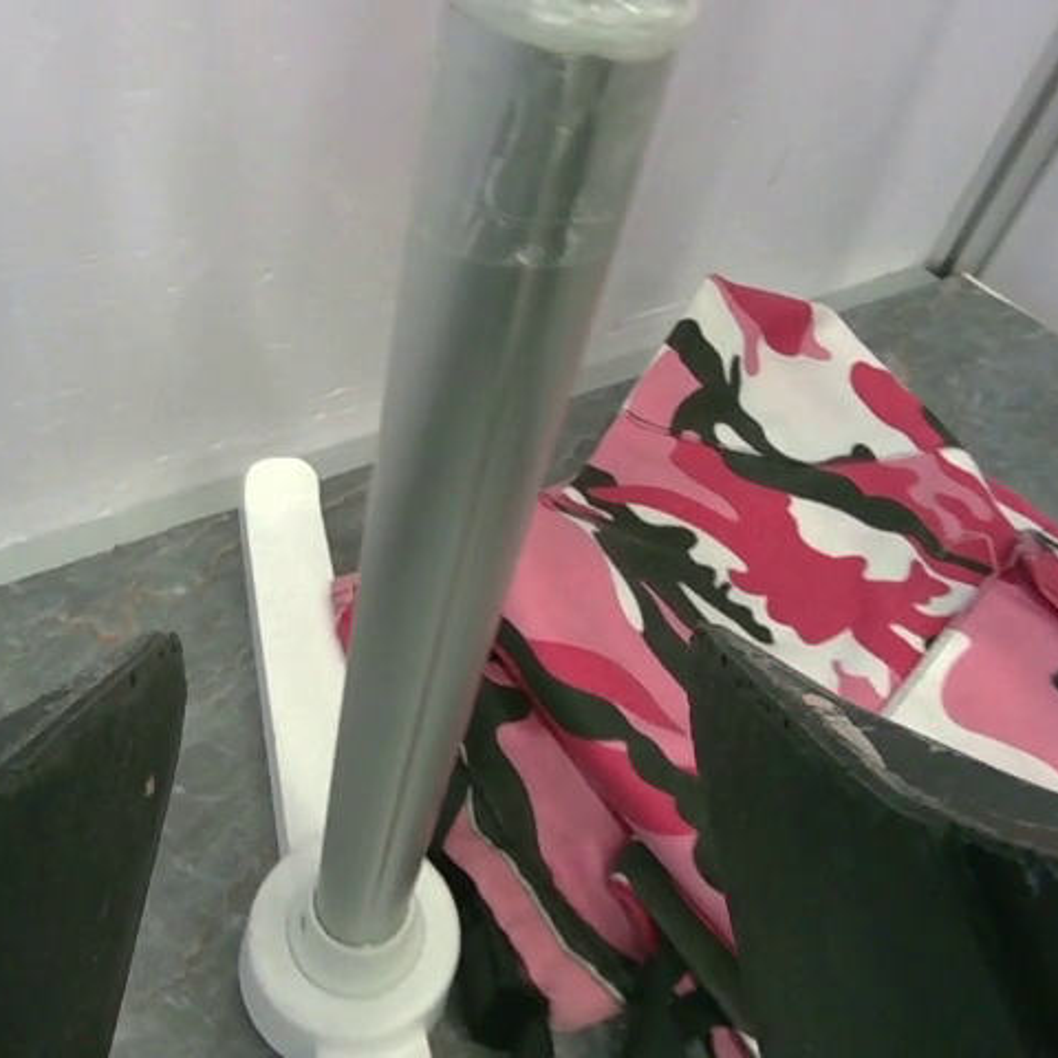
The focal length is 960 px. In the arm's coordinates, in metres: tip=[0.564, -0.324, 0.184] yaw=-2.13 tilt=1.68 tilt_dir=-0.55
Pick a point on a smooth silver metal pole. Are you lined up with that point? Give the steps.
Smooth silver metal pole: pixel (468, 441)
Where the gripper would land, going straight down: (434, 651)
Offset right in the image ≈ -0.001 m
Offset up in the image ≈ -0.003 m
Image right, in the arm's axes = (cos(yaw), sin(yaw)) = (cos(-2.13), sin(-2.13)) = (-0.531, -0.848)
Image up, in the arm's axes = (-sin(yaw), cos(yaw)) = (0.848, -0.531)
Move = offset right × image right + offset up × image up = -0.001 × (-0.531, -0.848) + (-0.003) × (0.848, -0.531) = (-0.002, 0.002) m
New position = tip + move = (0.564, -0.324) + (-0.002, 0.002) = (0.562, -0.322) m
Distance to move = √((-0.002)² + 0.002²) = 0.003 m
Lined up (within 0.02 m)? 0.003 < 0.02, so yes
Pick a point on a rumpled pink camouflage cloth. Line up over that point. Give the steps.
Rumpled pink camouflage cloth: pixel (823, 530)
Where the gripper would land, going straight down: (434, 651)
Offset right in the image ≈ 0.164 m
Offset up in the image ≈ 0.171 m
Image right, in the arm's axes = (cos(yaw), sin(yaw)) = (cos(-2.13), sin(-2.13)) = (-0.531, -0.848)
Image up, in the arm's axes = (-sin(yaw), cos(yaw)) = (0.848, -0.531)
Move = offset right × image right + offset up × image up = 0.164 × (-0.531, -0.848) + 0.171 × (0.848, -0.531) = (0.058, -0.230) m
New position = tip + move = (0.564, -0.324) + (0.058, -0.230) = (0.622, -0.554) m
Distance to move = √(0.058² + (-0.230)²) = 0.237 m
Lined up to begin with (within 0.02 m)? 0.237 ≥ 0.02, so no
